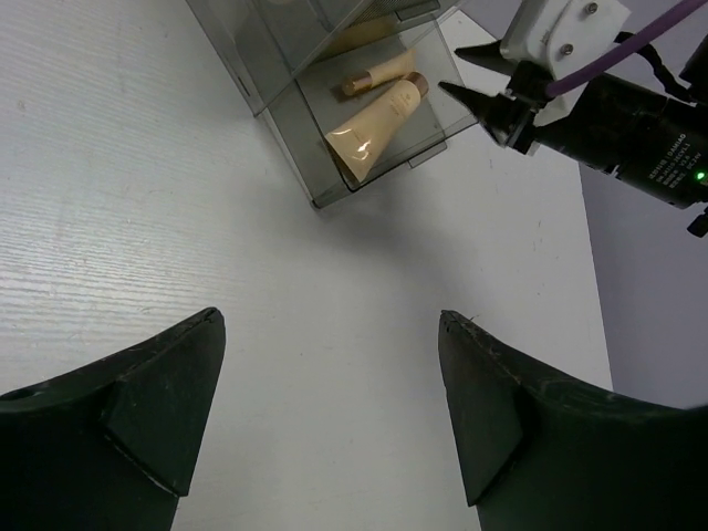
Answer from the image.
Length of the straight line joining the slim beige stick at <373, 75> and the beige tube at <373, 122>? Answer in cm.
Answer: 5.6 cm
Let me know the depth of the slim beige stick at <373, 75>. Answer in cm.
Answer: 43.3 cm
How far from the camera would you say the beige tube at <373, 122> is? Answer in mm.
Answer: 416 mm
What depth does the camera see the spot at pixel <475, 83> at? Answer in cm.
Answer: 60.2 cm
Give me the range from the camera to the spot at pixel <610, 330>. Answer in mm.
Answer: 735 mm
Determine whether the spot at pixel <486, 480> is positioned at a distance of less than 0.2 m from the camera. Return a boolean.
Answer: True
